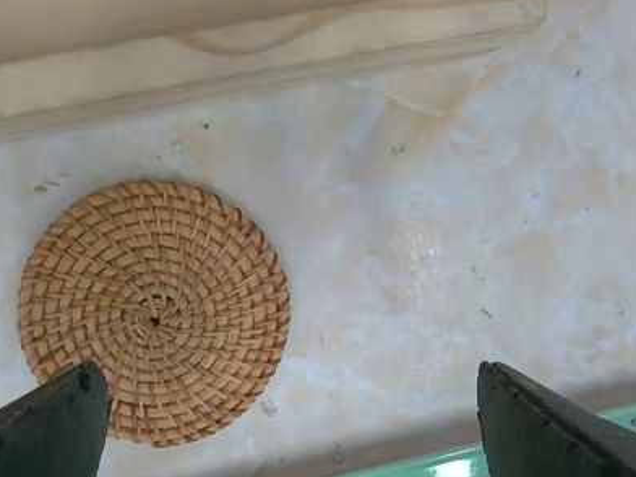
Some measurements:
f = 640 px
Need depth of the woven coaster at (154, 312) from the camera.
24.9cm or so.

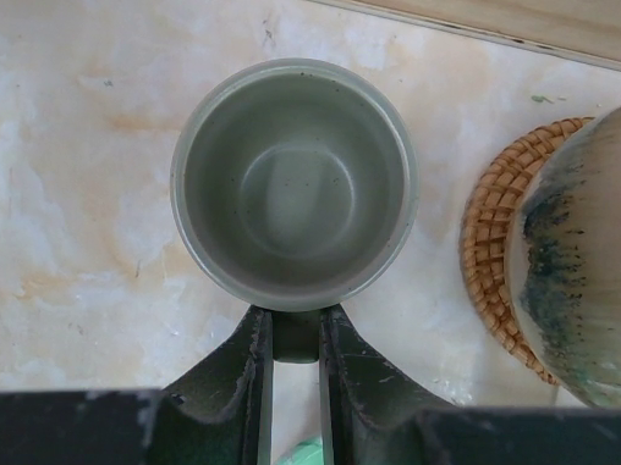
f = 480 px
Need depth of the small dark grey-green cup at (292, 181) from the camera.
14.1cm or so.

